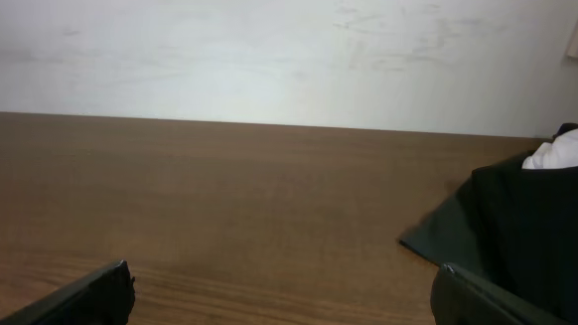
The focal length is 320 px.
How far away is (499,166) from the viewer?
0.479 m

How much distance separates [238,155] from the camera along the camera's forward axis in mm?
530

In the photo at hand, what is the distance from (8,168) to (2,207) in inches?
4.92

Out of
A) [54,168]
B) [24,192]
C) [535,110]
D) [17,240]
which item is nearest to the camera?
[17,240]

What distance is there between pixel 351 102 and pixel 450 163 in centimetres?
20.1

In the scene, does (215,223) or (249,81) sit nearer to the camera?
(215,223)

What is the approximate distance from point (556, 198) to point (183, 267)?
1.401 ft

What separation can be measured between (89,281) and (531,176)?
489 mm

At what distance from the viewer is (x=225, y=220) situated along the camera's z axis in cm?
38.7

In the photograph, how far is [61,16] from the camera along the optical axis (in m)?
0.602

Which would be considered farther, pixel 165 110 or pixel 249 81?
pixel 165 110

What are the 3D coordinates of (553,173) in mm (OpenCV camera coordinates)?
(332, 14, 407)

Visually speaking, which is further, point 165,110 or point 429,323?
point 165,110

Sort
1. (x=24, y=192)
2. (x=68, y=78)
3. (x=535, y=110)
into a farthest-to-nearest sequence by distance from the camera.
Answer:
(x=68, y=78)
(x=535, y=110)
(x=24, y=192)

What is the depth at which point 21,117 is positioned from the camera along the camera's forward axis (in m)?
0.693

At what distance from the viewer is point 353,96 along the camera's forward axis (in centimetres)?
59.6

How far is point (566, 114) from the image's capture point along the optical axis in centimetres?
56.0

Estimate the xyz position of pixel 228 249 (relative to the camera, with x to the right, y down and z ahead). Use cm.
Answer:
(-6.4, 9.3, 34.3)

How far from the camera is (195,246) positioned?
348mm

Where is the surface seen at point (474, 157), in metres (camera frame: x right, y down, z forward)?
(0.296, -0.008, 0.519)

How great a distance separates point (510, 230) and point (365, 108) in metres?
0.318

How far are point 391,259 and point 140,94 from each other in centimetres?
57.6

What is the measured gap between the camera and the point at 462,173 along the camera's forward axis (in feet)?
1.572
